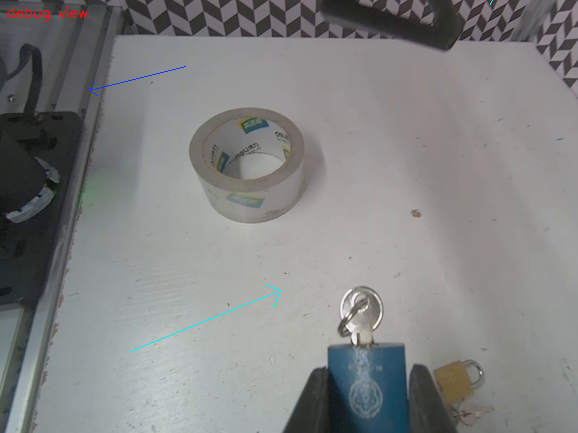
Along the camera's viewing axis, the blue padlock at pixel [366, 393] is three inches out.
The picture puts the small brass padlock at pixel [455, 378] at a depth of nine inches.
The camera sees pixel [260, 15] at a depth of twenty inches.
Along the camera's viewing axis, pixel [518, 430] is eight inches out.
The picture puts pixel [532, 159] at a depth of fourteen inches.
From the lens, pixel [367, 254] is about eleven inches away.
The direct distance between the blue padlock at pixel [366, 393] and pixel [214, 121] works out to twelve inches.
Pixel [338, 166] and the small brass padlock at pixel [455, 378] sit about nine inches from each other.
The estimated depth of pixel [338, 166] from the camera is fourteen inches.
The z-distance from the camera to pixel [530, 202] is twelve inches.
